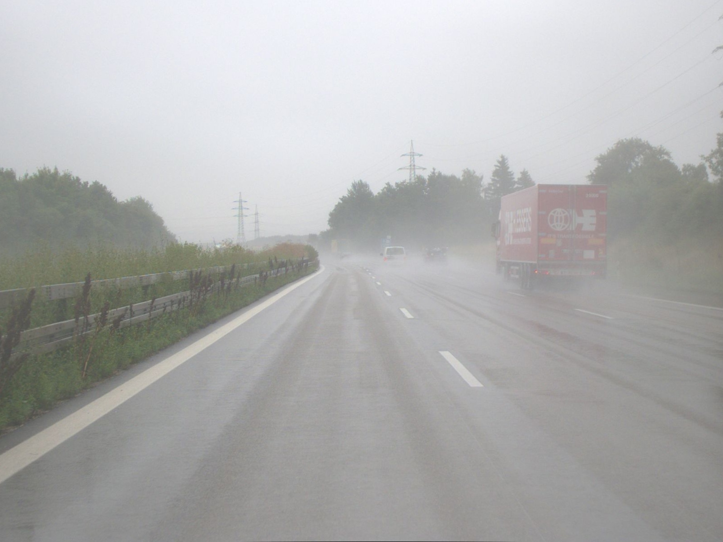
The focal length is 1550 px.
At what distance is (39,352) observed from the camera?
15.1 meters

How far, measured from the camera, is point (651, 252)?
56010mm

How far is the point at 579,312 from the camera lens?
5631 centimetres

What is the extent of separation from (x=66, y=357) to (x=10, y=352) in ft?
13.6

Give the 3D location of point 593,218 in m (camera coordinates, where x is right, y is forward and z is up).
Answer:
(8.41, 56.20, 1.90)

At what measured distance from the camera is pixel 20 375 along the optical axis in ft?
40.3

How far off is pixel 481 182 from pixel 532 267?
3.60m

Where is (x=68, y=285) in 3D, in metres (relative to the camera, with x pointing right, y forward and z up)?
(-3.74, 19.76, -0.18)

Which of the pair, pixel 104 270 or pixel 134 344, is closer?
pixel 134 344

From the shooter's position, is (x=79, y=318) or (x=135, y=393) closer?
(x=135, y=393)

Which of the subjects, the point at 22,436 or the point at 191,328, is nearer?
the point at 22,436

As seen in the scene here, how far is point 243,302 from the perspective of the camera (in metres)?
38.5

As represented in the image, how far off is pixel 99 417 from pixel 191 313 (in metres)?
14.7

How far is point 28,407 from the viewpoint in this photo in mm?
13739

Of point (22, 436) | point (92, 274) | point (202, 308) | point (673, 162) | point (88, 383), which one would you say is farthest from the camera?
point (673, 162)

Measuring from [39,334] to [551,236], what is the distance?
1669 inches

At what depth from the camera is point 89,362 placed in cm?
1726

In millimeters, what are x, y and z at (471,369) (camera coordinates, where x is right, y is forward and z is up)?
(1403, 19751, -1244)

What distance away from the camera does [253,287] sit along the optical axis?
4400cm

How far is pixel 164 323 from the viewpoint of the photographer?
25302 millimetres

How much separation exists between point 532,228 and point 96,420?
4343cm

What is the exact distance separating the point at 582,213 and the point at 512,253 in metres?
2.93

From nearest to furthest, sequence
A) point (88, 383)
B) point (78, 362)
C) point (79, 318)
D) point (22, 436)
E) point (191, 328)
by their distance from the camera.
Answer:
point (22, 436) < point (88, 383) < point (78, 362) < point (79, 318) < point (191, 328)
